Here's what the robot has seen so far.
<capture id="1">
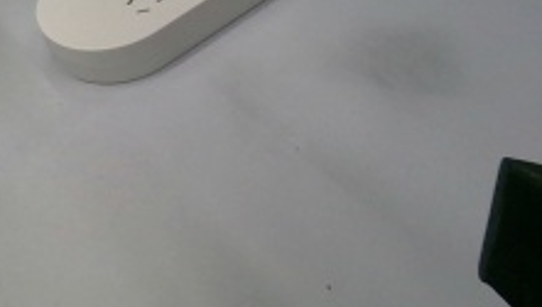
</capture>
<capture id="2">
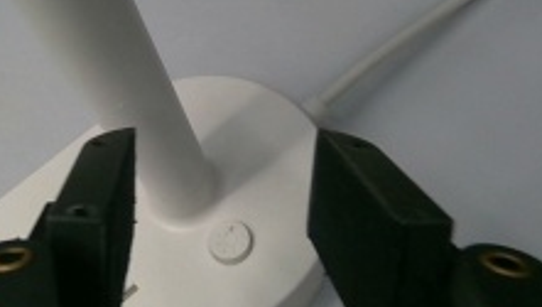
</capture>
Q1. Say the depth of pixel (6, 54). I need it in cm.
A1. around 27.3 cm

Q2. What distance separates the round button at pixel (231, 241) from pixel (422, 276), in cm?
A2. around 10.2 cm

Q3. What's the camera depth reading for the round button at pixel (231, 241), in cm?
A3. around 17.3 cm

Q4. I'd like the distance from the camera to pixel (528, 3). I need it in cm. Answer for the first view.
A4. around 34.0 cm

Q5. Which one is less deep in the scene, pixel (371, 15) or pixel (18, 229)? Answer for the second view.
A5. pixel (18, 229)

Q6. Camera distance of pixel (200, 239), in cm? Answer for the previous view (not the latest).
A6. around 25.6 cm

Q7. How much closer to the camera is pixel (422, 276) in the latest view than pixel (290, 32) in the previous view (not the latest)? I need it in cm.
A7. 25.6 cm

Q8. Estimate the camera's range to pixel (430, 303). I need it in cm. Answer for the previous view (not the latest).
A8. around 23.9 cm

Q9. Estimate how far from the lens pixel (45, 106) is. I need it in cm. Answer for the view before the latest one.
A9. around 30.7 cm

